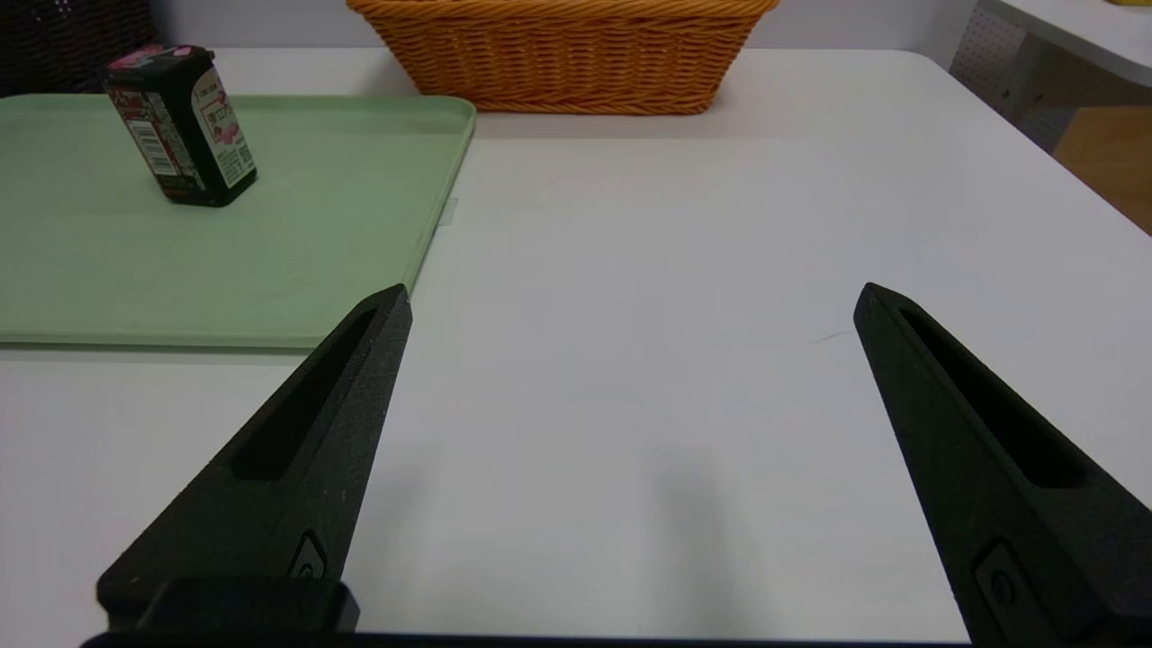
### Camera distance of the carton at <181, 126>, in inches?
12.4

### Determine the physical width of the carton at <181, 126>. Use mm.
55

